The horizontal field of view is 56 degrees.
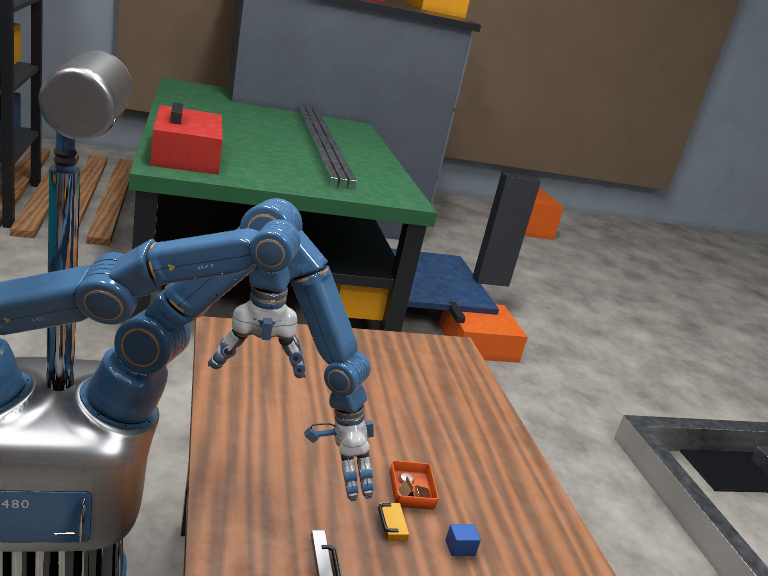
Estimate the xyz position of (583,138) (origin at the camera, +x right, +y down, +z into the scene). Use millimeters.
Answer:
(1969, -1475, 7179)

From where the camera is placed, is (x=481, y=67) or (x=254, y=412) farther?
(x=481, y=67)

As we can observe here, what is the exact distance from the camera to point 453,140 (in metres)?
6.911

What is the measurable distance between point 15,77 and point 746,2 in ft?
21.325

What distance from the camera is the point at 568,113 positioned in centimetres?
702.8

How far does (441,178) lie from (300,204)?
3.854 metres

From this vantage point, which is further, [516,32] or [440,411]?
[516,32]

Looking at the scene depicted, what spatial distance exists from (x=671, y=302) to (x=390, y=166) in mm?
2791

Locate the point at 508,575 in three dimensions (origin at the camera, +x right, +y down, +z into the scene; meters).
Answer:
(0.271, 0.626, 1.583)

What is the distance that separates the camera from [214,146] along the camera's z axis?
3.495 metres

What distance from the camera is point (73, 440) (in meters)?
1.357

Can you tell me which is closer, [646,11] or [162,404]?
[162,404]

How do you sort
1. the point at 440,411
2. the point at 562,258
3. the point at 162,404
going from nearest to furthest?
the point at 440,411 < the point at 162,404 < the point at 562,258

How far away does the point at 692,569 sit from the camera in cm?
299.7

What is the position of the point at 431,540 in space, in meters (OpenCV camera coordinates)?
(0.107, 0.566, 1.632)

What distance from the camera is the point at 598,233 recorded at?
711.4cm

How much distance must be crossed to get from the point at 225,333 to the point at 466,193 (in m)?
5.367

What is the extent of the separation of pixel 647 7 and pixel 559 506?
20.150 ft

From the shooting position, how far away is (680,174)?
25.475 feet

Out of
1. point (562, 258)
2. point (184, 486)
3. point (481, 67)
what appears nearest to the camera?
point (184, 486)

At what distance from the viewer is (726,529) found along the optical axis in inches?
119.59

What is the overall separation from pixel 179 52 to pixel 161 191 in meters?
3.153

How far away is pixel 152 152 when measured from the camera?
3448 millimetres
